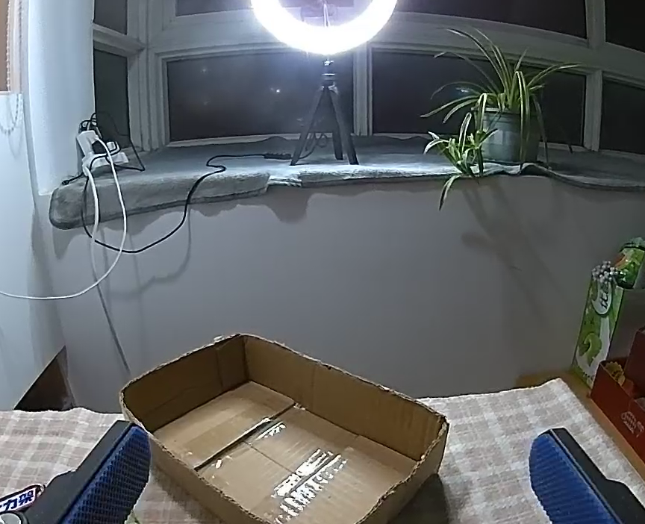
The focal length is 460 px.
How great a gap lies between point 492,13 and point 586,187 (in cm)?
92.9

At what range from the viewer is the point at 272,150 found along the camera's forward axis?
1.237 metres

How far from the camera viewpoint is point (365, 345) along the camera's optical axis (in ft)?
2.805

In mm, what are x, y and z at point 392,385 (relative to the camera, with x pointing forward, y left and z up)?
(884, -138, -244)

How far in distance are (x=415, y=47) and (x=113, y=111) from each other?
974mm

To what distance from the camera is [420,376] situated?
885mm

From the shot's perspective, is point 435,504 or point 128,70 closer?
point 435,504

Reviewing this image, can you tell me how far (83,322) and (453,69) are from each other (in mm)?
1334

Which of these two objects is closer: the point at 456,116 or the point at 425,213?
the point at 425,213

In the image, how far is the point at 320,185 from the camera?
76.5cm

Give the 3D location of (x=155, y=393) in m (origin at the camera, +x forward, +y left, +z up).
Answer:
(0.413, 0.163, -0.125)

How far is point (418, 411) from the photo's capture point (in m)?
0.359

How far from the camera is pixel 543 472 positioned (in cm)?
9.4

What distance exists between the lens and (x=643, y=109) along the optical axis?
1.451 m

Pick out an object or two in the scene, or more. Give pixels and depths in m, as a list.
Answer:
- green carton (606, 311): 0.786 m
- empty cardboard box (289, 453): 0.386 m
- potted plant (498, 117): 0.708 m
- tripod (329, 85): 0.790 m

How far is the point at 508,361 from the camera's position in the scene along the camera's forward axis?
0.891m

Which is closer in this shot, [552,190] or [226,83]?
[552,190]

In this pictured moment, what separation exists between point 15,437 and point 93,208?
45.9cm
